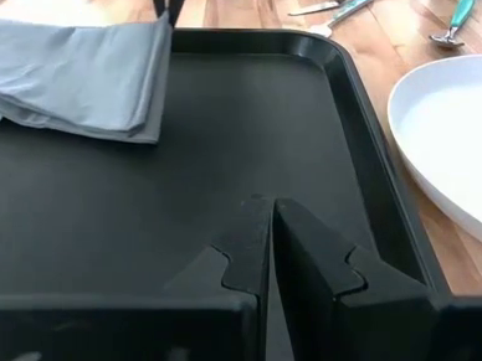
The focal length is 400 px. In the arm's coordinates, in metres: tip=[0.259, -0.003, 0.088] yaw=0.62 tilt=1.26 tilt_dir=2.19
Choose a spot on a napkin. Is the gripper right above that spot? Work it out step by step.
Napkin: at (46, 68)
Spot straight below the gripper: below the picture
Gap right in the picture ≈ -0.166 m
Gap up in the picture ≈ 0.220 m
Picture right, in the arm's axes = (cos(yaw), sin(yaw)) = (cos(0.62), sin(0.62)) = (0.814, 0.581)
Picture up, in the arm's axes = (-sin(yaw), cos(yaw)) = (-0.581, 0.814)
Move = gap right × picture right + gap up × picture up = -0.166 × (0.814, 0.581) + 0.220 × (-0.581, 0.814) = (-0.263, 0.083) m
New position = tip + move = (0.259, -0.003) + (-0.263, 0.083) = (-0.004, 0.080) m
Distance to move = √((-0.263)² + 0.083²) = 0.276 m
Lined up (within 0.02 m)? 0.276 ≥ 0.02, so no
